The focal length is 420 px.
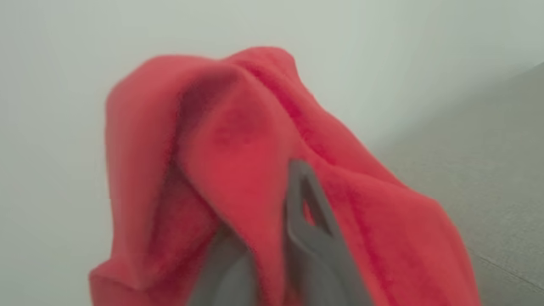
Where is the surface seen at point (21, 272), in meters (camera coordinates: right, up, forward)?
(-0.299, -0.142, 0.513)

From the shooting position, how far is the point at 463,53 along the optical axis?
981mm

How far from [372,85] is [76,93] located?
53.9 centimetres

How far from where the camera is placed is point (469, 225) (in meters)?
0.518

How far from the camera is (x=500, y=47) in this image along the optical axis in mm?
1093

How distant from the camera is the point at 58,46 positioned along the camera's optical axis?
17.24 inches

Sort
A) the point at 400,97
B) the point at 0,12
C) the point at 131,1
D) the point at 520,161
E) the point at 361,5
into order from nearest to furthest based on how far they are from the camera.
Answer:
the point at 0,12, the point at 131,1, the point at 520,161, the point at 361,5, the point at 400,97

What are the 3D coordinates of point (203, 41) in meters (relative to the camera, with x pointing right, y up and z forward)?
(-0.091, 0.148, 0.542)

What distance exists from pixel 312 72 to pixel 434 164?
0.242 meters

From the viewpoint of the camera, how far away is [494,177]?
1.883 feet

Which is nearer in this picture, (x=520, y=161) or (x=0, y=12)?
(x=0, y=12)

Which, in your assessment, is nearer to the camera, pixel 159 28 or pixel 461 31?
pixel 159 28

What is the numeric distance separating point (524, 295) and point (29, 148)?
562 millimetres

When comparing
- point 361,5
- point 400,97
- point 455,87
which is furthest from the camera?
point 455,87

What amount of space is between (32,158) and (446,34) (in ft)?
2.731

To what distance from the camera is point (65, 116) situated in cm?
47.3

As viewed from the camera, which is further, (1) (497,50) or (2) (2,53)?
(1) (497,50)

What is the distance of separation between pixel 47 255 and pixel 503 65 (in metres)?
1.193

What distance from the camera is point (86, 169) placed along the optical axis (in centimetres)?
51.3

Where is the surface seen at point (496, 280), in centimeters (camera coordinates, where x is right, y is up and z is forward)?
(25.3, -14.4, 47.3)

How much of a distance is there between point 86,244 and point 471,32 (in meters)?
0.923

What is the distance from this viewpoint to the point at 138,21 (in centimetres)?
48.1

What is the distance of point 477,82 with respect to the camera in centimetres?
108.8
